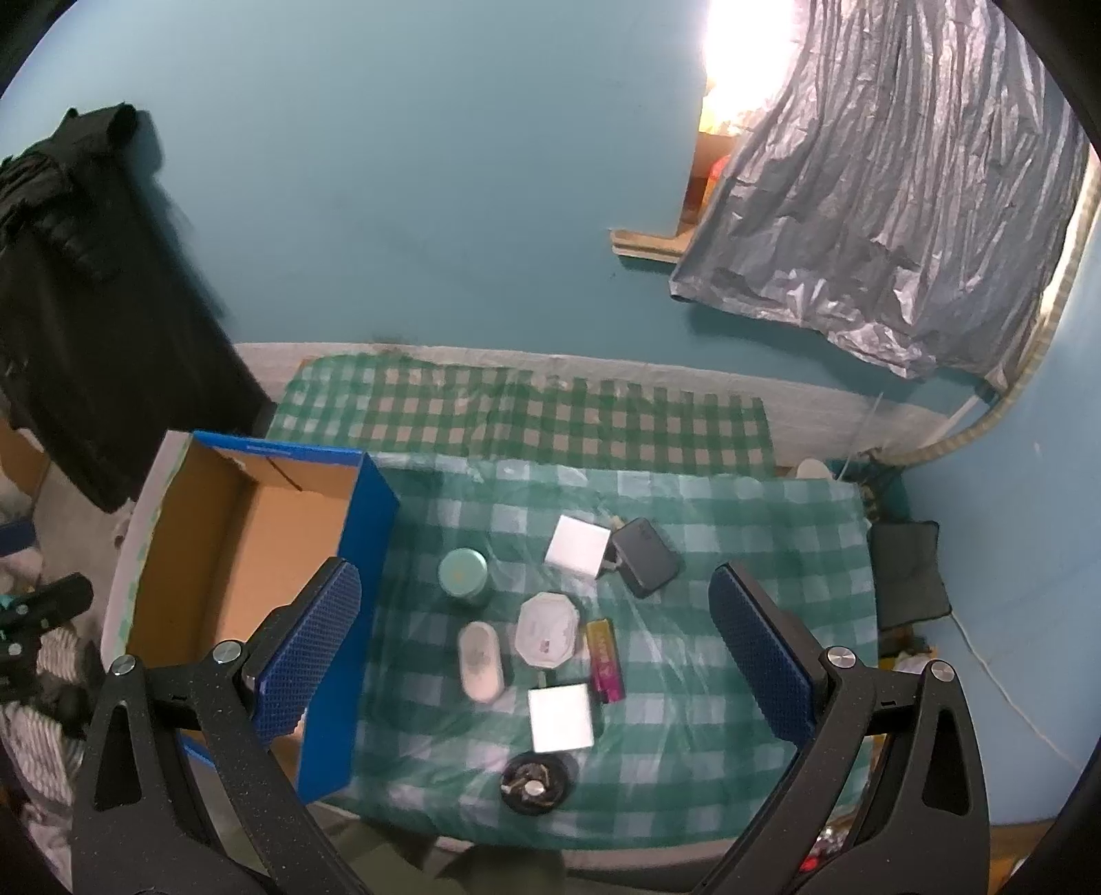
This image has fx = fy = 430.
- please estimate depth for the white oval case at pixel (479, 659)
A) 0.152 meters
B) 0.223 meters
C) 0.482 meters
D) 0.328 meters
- D) 0.328 meters
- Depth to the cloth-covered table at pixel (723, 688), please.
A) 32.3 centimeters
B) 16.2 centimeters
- A) 32.3 centimeters
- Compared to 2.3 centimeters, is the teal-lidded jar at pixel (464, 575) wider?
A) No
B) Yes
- B) Yes
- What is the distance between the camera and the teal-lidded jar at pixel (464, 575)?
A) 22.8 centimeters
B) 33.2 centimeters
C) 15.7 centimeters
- B) 33.2 centimeters
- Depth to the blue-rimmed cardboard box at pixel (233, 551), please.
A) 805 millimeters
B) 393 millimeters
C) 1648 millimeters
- B) 393 millimeters
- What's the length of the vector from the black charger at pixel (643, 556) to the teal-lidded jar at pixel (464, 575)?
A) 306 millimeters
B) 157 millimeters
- B) 157 millimeters
